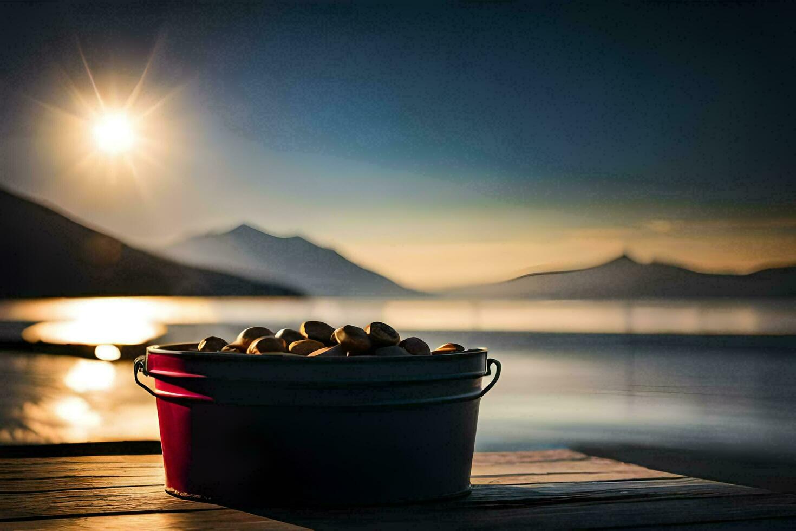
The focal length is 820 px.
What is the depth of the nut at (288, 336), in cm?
219.9
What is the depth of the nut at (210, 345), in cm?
213.5
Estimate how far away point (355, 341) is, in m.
2.020
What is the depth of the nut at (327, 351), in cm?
198.1
